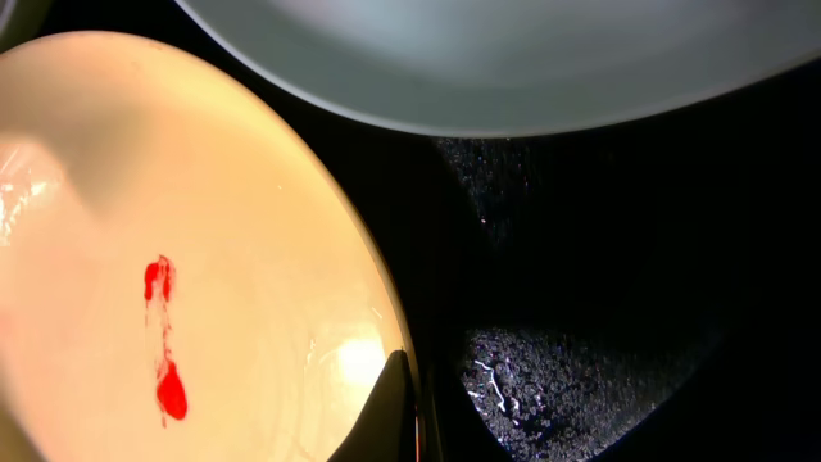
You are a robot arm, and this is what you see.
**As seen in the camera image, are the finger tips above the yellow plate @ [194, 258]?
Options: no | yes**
no

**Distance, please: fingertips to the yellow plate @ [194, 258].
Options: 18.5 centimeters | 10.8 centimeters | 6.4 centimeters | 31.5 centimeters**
6.4 centimeters

